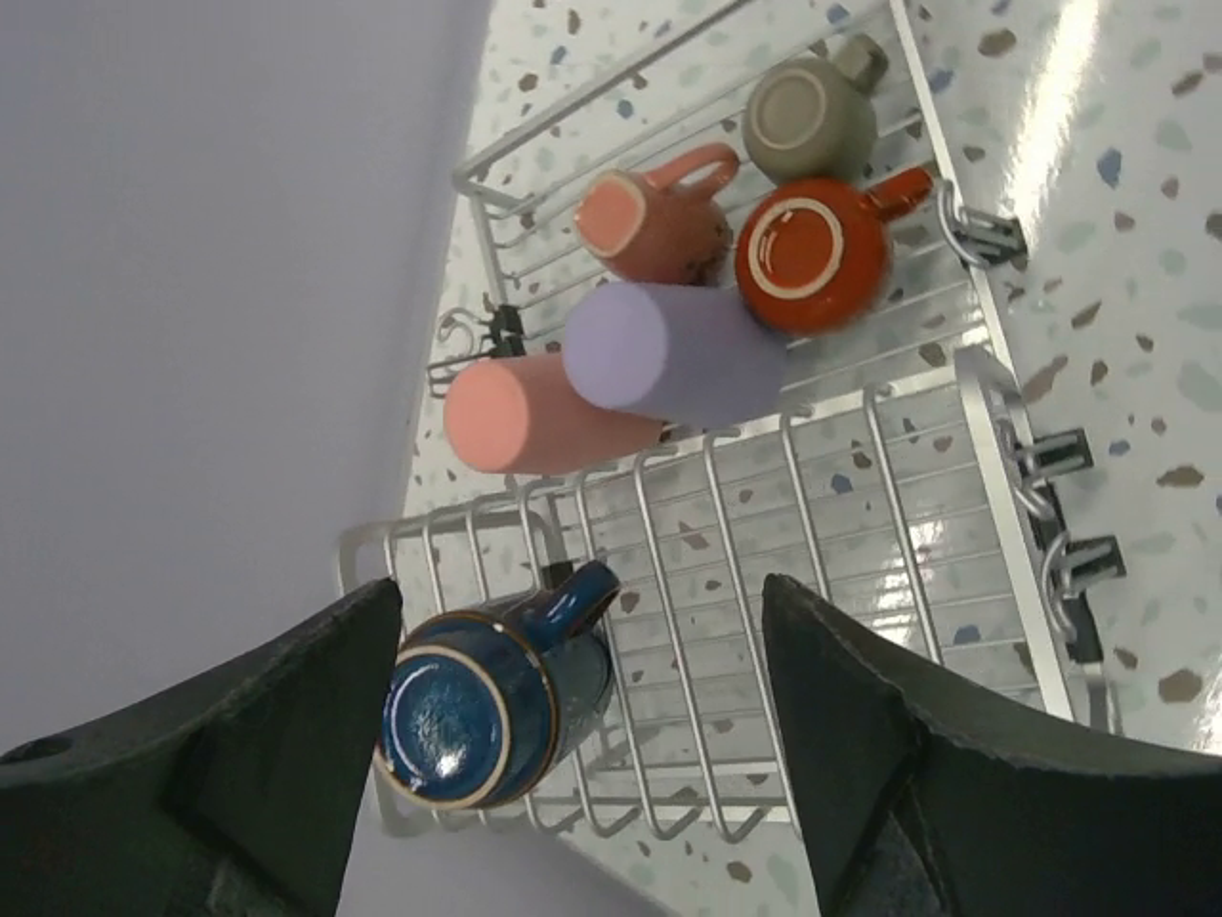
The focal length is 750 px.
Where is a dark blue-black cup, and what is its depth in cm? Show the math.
Location: (503, 682)
Edge pixels: (476, 608), (536, 781)
Span in the image = sqrt((536 - 476)^2 + (781 - 608)^2) = 183 px
True span: about 5.7 cm
Distance from the camera = focal length * true span / span in the image = 750 * 5.7 / 183 = 23.4 cm
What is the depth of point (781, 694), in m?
0.13
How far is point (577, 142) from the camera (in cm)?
56.8
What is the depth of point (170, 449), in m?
0.52
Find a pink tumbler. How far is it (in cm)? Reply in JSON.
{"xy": [516, 415], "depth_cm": 38.9}
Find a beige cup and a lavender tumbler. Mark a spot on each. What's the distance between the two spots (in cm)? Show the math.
Beige cup: pixel (808, 123), depth: about 37.6 cm
Lavender tumbler: pixel (680, 354), depth: about 35.1 cm
Offset in the image plane: about 13.9 cm
Depth offset = 37.6 - 35.1 = 2.5 cm
Distance = sqrt(offset in the image plane^2 + depth offset^2) = sqrt(13.9^2 + 2.5^2) = 14.1 cm
